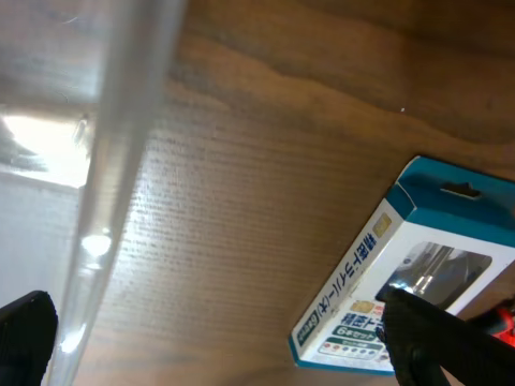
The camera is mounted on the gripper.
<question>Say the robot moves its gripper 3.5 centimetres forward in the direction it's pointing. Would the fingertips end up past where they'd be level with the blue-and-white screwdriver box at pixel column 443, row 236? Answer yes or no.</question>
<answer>No</answer>
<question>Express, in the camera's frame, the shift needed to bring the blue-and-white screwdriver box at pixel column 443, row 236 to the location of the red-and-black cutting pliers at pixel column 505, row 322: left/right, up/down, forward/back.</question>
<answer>8.4 centimetres to the right, 6.6 centimetres down, 6.3 centimetres forward</answer>
